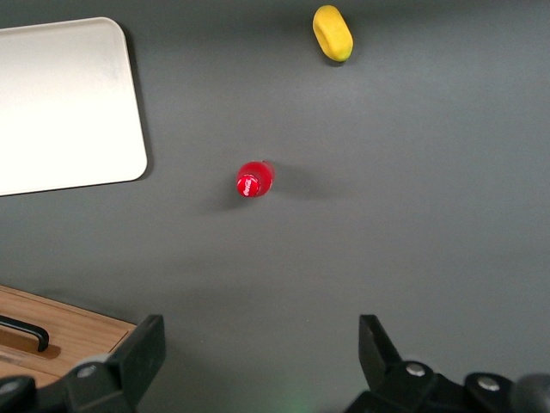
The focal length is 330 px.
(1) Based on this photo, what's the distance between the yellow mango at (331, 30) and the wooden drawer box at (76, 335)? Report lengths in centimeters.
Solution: Best guess: 65.6 cm.
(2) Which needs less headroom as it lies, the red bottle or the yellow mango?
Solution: It's the yellow mango.
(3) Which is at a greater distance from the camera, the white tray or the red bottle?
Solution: The white tray is the more distant one.
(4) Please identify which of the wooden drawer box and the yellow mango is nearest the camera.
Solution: Closer: the yellow mango
